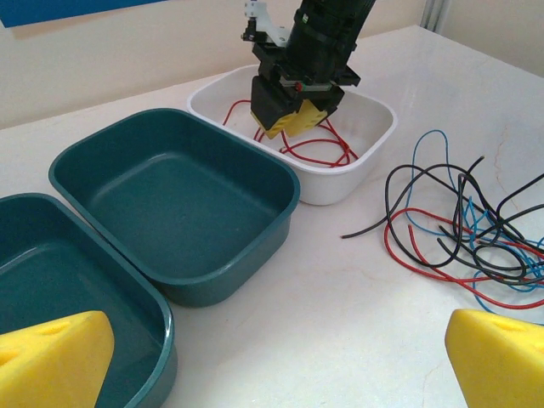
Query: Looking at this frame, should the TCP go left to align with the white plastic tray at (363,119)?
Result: no
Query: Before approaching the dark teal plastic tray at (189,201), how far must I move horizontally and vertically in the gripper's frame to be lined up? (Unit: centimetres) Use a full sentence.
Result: Move the gripper 9.8 centimeters to the left and 9.2 centimeters down.
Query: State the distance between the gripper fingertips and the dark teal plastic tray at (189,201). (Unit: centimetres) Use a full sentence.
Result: Measured at the fingertips, my distance to the dark teal plastic tray at (189,201) is 30.7 centimeters.
